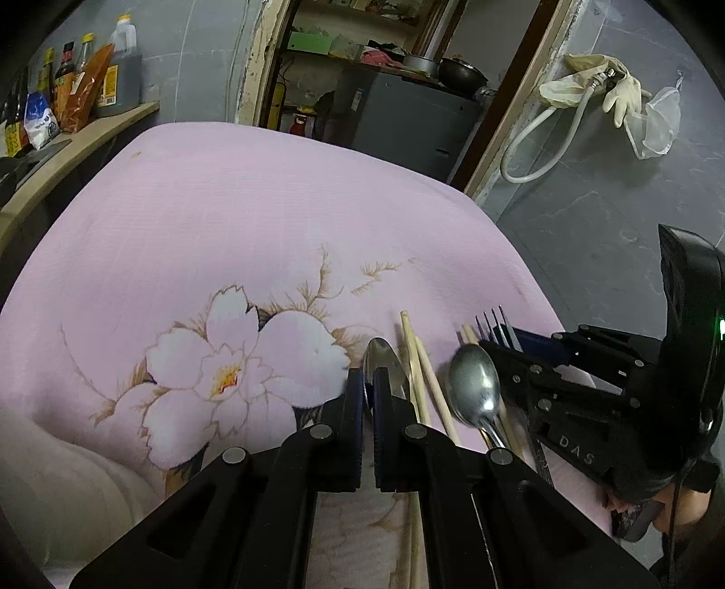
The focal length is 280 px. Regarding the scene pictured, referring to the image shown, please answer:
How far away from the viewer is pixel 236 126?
0.879 ft

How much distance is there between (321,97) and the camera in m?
1.225

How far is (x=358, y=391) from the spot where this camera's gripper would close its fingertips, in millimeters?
29

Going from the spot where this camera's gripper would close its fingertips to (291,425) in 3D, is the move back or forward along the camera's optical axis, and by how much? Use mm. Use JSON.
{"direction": "back", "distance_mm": 23}

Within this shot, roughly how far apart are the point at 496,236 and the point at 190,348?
0.310 meters

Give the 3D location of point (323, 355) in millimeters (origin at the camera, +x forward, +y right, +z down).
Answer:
(134, -20, 24)

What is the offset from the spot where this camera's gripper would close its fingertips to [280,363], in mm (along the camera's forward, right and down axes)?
(-8, -38, -8)

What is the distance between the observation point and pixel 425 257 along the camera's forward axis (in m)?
0.212

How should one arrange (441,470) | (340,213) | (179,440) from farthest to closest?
(340,213), (179,440), (441,470)

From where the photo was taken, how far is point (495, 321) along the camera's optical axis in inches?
7.47

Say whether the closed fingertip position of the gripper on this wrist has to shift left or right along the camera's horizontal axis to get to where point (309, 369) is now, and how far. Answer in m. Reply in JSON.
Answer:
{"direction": "left", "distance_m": 0.025}

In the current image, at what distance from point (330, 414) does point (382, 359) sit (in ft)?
0.148

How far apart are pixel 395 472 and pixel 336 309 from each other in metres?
0.101

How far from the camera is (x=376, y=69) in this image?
2.397 feet

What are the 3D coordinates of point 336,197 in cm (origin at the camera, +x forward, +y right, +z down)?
(22.4, -2.3, -9.2)

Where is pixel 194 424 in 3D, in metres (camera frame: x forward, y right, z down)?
(0.092, -0.070, 0.049)

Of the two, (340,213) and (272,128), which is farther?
(272,128)

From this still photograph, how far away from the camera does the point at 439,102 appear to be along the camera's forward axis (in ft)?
2.752

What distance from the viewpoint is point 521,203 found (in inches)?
29.86

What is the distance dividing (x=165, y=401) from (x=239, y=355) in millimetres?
43

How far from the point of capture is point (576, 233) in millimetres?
575

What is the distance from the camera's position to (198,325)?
0.120m

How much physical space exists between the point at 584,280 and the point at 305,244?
28.50 inches

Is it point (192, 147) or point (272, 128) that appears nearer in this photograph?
point (192, 147)

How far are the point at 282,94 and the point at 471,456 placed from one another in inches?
67.50

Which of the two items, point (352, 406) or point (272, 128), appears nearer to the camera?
point (352, 406)

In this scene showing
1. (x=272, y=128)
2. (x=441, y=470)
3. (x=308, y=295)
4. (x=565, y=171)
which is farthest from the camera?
(x=272, y=128)
